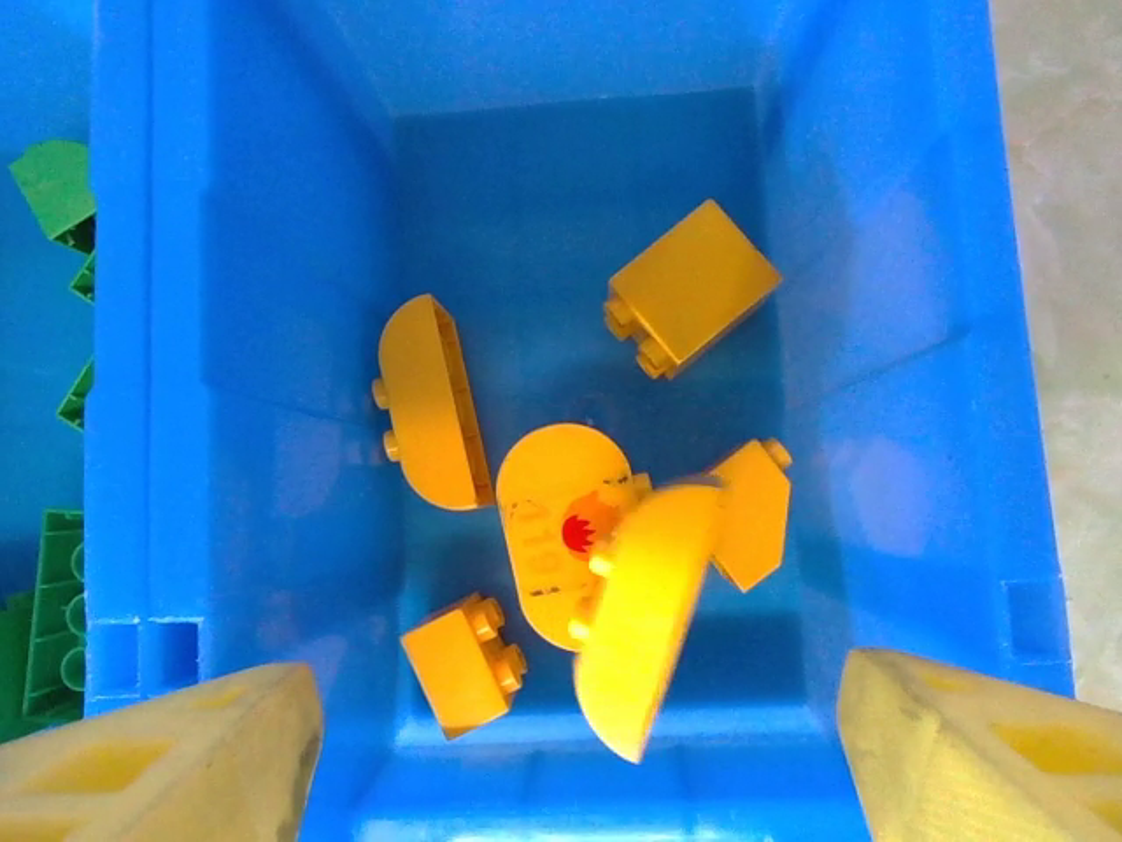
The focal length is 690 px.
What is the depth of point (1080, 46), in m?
0.23
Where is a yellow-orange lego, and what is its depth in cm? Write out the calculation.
Pixel: (468, 674)
Edges: (444, 611), (493, 718)
Size in pixels = sqrt((493 - 444)**2 + (718 - 611)**2) = 118 px
Actual size ~ 3.2 cm
Distance = focal length * actual size / size in pixels = 690 * 3.2 / 118 = 18.7 cm
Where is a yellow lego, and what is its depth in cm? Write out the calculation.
Pixel: (688, 290)
Edges: (650, 247), (721, 334)
Size in pixels = sqrt((721 - 650)**2 + (334 - 247)**2) = 112 px
Actual size ~ 3.2 cm
Distance = focal length * actual size / size in pixels = 690 * 3.2 / 112 = 19.7 cm
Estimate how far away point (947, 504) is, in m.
0.12
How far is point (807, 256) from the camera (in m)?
0.19
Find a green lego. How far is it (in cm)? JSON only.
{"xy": [53, 171], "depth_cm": 21.1}
